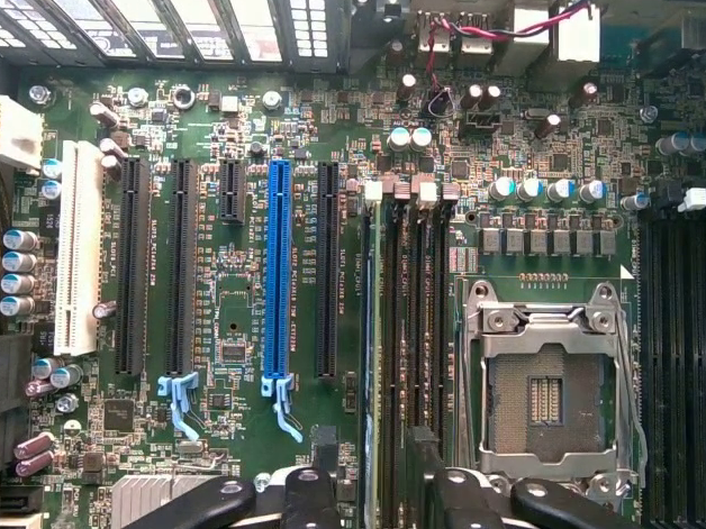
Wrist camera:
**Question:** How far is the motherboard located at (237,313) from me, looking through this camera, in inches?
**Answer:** 7

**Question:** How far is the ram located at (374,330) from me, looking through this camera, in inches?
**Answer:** 7

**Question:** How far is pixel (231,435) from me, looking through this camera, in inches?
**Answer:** 7

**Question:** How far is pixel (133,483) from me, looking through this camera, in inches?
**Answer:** 7

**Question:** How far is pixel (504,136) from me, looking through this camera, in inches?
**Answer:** 8

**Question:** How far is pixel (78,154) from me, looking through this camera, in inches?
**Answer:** 7

